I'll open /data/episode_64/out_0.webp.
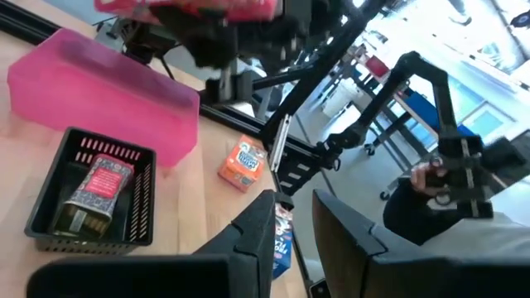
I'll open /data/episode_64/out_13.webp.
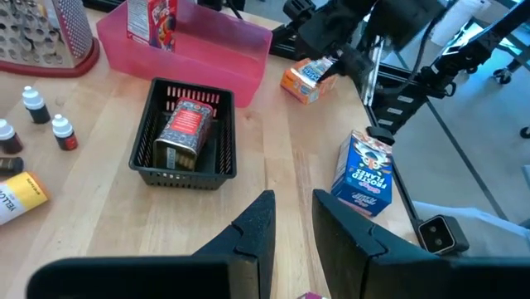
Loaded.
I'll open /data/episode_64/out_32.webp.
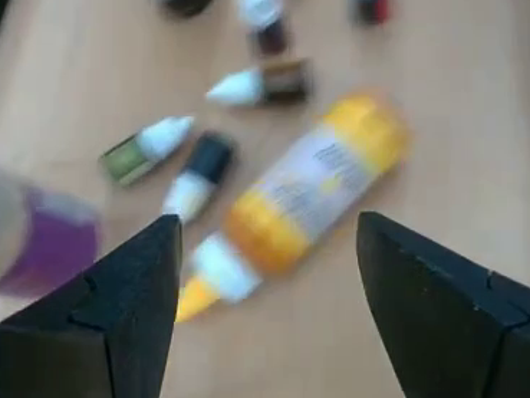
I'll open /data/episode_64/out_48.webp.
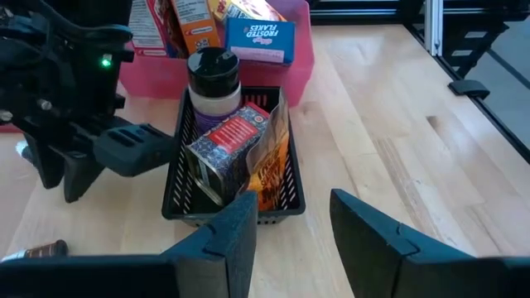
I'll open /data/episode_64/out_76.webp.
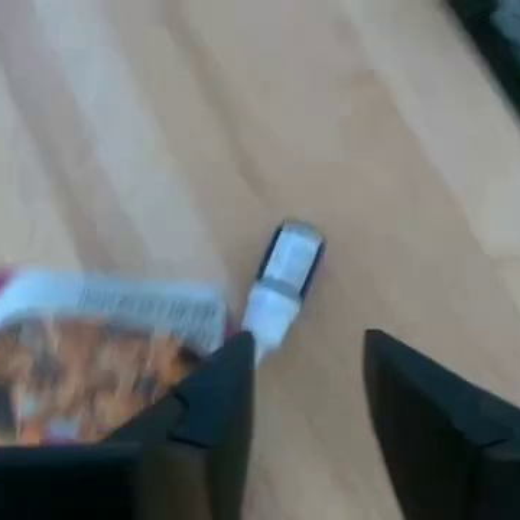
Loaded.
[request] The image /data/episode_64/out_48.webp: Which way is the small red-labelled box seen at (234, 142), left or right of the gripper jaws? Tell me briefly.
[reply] Left for the small red-labelled box seen at (234, 142).
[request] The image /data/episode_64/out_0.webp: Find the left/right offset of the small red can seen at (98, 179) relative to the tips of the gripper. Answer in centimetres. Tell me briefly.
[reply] Looks like 19.6cm to the left.
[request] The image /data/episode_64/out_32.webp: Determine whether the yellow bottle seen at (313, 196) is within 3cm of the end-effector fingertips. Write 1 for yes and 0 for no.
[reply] 0
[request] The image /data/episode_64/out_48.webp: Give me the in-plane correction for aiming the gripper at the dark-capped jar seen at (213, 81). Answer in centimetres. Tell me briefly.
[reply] Go 5.4cm to the left and 3.4cm up.
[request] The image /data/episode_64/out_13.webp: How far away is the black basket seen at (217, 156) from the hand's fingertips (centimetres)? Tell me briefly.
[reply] Looks like 27.0cm.
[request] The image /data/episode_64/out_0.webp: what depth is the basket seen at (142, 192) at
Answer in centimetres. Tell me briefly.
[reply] Approximately 35.2cm.
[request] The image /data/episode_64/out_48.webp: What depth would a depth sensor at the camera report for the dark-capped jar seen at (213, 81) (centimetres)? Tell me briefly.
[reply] Around 22.1cm.
